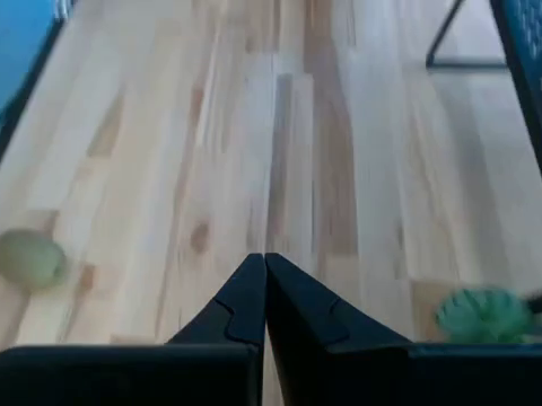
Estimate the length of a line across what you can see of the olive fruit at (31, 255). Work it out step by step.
Actual size ≈ 4.9 cm
Edges: (13, 282), (47, 235)
Size in pixels = sqrt((47 - 13)^2 + (282 - 235)^2) = 58 px
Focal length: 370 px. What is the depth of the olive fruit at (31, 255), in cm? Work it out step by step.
Depth = focal length * actual size / size in pixels = 370 * 4.9 / 58 = 31.3 cm
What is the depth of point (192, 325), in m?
0.064
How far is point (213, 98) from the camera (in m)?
0.444
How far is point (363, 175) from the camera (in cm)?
37.9
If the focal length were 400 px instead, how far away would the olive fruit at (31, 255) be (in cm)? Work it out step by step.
Depth = focal length * actual size / size in pixels = 400 * 4.9 / 58 = 33.8 cm
